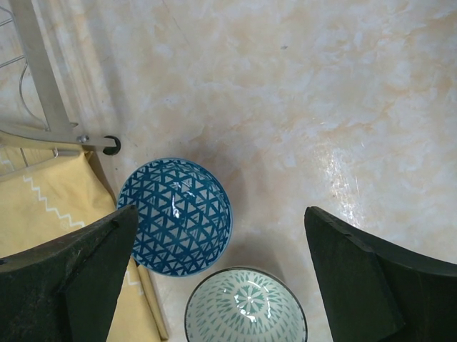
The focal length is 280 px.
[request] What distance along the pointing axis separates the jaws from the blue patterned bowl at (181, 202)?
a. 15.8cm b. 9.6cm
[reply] b
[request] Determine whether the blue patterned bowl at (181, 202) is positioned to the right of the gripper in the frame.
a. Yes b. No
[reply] b
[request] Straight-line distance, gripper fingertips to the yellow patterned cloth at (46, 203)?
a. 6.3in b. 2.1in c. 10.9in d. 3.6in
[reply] c
